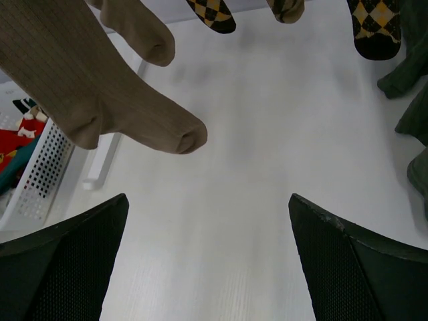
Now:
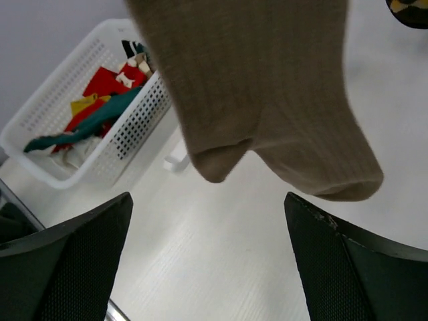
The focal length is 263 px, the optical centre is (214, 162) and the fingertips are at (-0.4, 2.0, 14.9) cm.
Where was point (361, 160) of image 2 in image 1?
[177, 114]
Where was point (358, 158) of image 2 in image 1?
[175, 113]
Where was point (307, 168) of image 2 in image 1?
[157, 132]
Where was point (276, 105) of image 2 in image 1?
[104, 94]
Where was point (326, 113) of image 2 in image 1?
[134, 91]
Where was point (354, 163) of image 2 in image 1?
[175, 117]
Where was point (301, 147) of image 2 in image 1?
[141, 117]
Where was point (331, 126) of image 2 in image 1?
[143, 99]
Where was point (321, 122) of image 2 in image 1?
[136, 97]
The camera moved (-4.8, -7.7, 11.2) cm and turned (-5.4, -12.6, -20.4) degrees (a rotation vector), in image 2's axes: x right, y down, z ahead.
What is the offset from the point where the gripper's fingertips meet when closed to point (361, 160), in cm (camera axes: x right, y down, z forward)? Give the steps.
In image 1: (177, 114)
Lens distortion: small
Without the rotation = (177, 114) rotated by (5.4, 12.6, 20.4) degrees = (258, 88)
Disparity in x = 258 - 361 = -103 px
Pixels from centre = 258 - 214 = 44 px
Depth = (focal length * move right - pixels from centre * move ahead) / disparity = (263 * (-4.8) - 44 * 11.2) / (-103) = (-1262.4 - 492.8) / (-103) = -1755.2 / (-103) = 17.0 cm
Right of the camera = (x - centre x) * depth / focal length = (361 - 214) * 17.0 / 263 = 9.5 cm
Down from the camera = (y - centre y) * depth / focal length = (160 - 162) * 17.0 / 263 = -0.1 cm
Offset = (right, down, depth) - fingertips = (9.5, -0.1, 17.0) - (-0.4, 2.0, 14.9) = (9.9, -2.1, 2.1) cm
Would the fingertips close on that exact spot? no
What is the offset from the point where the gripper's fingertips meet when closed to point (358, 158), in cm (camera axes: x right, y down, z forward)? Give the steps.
In image 1: (175, 113)
Lens distortion: small
Without the rotation = (175, 113) rotated by (5.4, 12.6, 20.4) degrees = (256, 87)
Disparity in x = 256 - 358 = -102 px
Pixels from centre = 256 - 214 = 42 px
Depth = (focal length * move right - pixels from centre * move ahead) / disparity = (263 * (-4.8) - 42 * 11.2) / (-102) = (-1262.4 - 470.4) / (-102) = -1732.8 / (-102) = 17.0 cm
Right of the camera: about 9.5 cm
Down from the camera: about -0.3 cm
Offset = (right, down, depth) - fingertips = (9.5, -0.3, 17.0) - (-0.4, 2.0, 14.9) = (9.9, -2.3, 2.1) cm
Would the fingertips close on that exact spot? no
